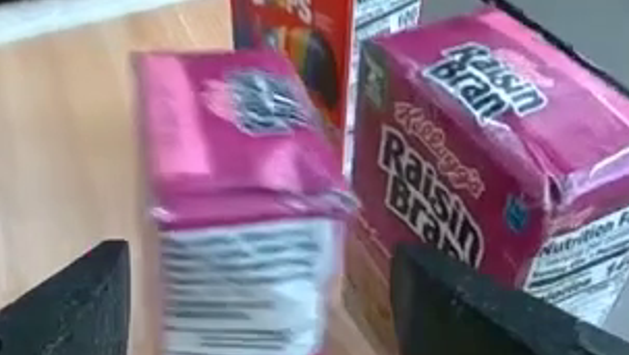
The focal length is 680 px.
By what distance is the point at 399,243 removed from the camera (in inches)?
4.22

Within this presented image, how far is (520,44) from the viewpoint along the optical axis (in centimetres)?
18.1

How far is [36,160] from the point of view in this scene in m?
0.325

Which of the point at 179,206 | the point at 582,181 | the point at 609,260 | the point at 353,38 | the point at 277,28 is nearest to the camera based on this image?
the point at 179,206

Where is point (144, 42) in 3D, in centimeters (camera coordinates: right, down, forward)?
(-10.5, -8.4, 40.3)

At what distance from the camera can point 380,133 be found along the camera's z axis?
200 mm

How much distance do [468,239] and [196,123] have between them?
75 mm

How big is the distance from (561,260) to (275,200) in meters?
0.072

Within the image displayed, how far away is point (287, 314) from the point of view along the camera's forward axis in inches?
5.41

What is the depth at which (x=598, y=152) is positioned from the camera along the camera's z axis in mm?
154

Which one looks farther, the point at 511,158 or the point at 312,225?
the point at 511,158

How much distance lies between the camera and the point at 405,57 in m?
0.180

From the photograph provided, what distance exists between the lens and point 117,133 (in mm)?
341

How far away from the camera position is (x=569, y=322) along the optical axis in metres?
0.082

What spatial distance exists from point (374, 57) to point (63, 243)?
0.173 meters

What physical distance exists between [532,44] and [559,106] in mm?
27

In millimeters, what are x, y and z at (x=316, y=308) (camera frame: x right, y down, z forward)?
(0, 27, 141)

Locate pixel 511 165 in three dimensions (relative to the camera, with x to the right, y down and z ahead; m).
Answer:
(0.041, -0.003, 0.154)

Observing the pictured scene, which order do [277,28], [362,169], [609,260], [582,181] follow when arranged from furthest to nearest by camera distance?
[277,28], [362,169], [609,260], [582,181]

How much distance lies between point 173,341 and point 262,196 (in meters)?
0.035

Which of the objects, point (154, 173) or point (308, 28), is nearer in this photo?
point (154, 173)

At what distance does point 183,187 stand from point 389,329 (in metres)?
0.131

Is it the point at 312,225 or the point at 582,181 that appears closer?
the point at 312,225
